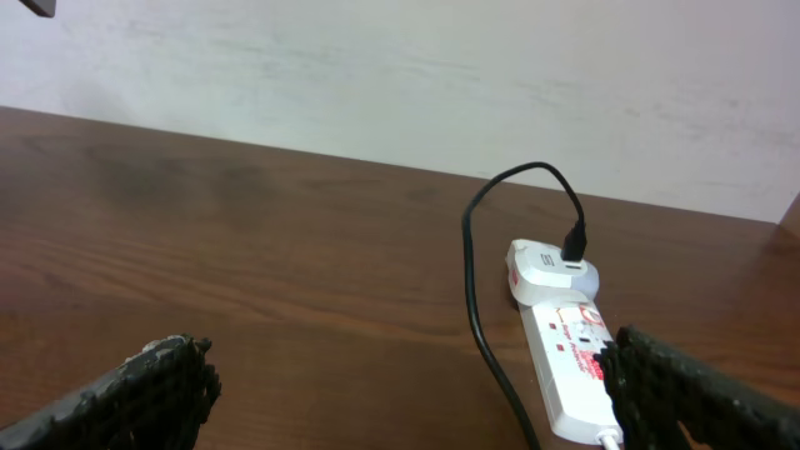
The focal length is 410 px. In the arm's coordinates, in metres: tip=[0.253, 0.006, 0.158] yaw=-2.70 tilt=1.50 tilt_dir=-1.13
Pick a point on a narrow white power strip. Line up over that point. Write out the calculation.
Narrow white power strip: pixel (554, 285)
Going straight down, the gripper lands: below the image
Gap right in the image ~ 0.145 m
Gap up in the image ~ 0.210 m
Image right, in the arm's axes = (cos(yaw), sin(yaw)) = (cos(-2.70), sin(-2.70)) = (-0.904, -0.427)
Image up, in the arm's axes = (-sin(yaw), cos(yaw)) = (0.427, -0.904)
Move = gap right * image right + gap up * image up = 0.145 * (-0.904, -0.427) + 0.210 * (0.427, -0.904) = (-0.041, -0.252) m
Target = tip + move = (0.253, 0.006) + (-0.041, -0.252) = (0.212, -0.246) m
Distance to move = sqrt((-0.041)**2 + (-0.252)**2) = 0.255 m
Already lined up (within 0.02 m)? 0.255 >= 0.02, so no
